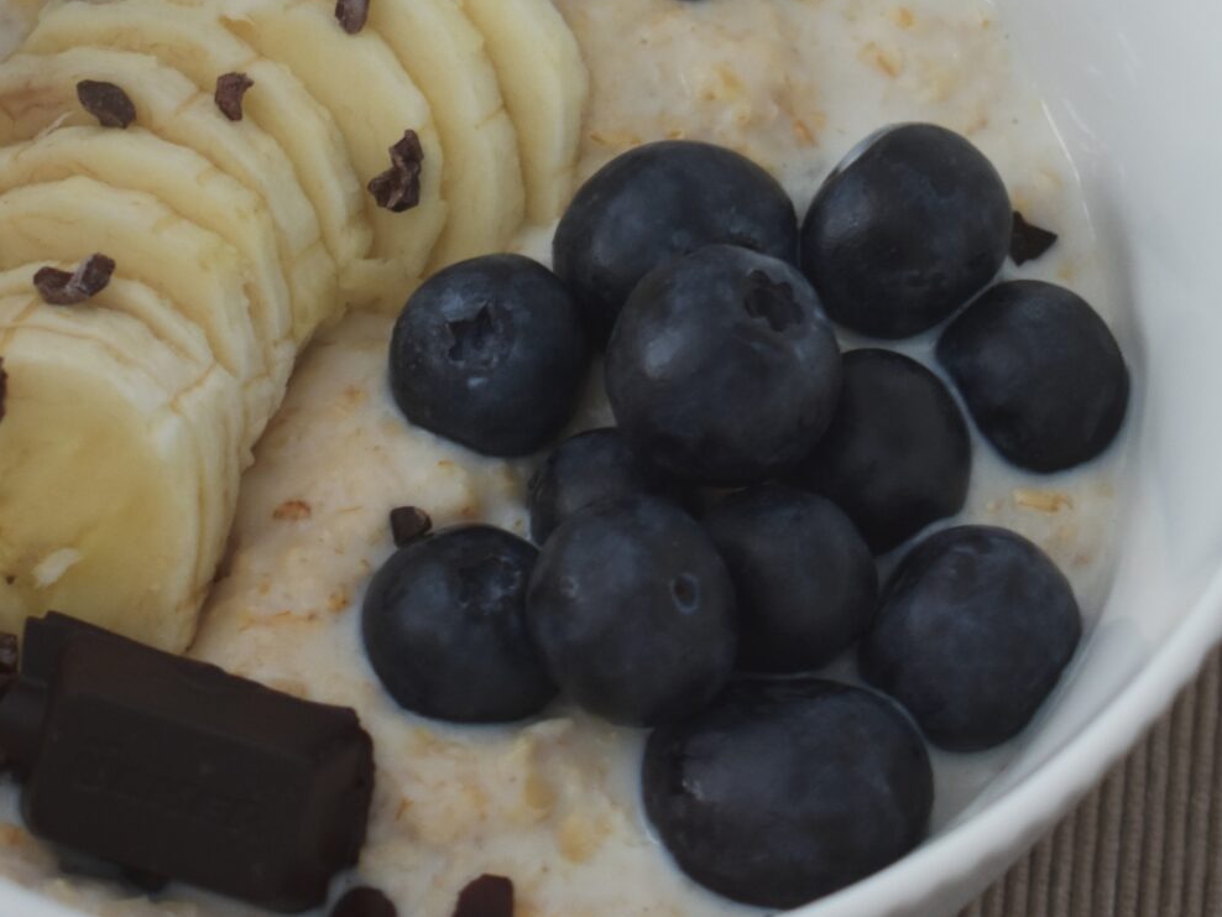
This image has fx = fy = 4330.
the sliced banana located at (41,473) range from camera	31 cm
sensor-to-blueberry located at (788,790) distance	30 cm
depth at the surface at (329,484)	33 cm
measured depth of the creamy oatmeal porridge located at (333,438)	33 cm
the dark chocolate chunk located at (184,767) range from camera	30 cm
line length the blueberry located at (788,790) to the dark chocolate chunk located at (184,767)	4 cm
